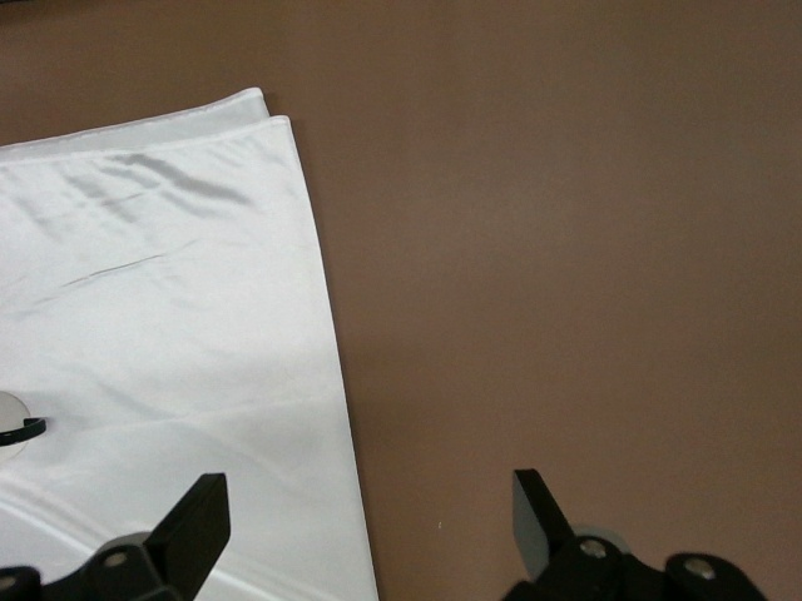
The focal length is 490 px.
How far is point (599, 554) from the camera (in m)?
0.101
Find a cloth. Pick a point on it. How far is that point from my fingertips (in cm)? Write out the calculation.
Where the fingertips would meet: at (372, 478), depth ≈ 16.4 cm
Cloth: at (168, 341), depth ≈ 59.6 cm
Ahead = object depth − fingertip depth = 59.6 − 16.4 = 43.2 cm
Right of the fingertips ≈ -28.0 cm
Down from the fingertips ≈ -1.2 cm
Total distance = √(ahead² + right² + down²) = √(43.2² + (-28.0)² + (-1.2)²) = 51.5 cm
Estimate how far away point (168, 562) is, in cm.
11.3
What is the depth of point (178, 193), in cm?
58.4
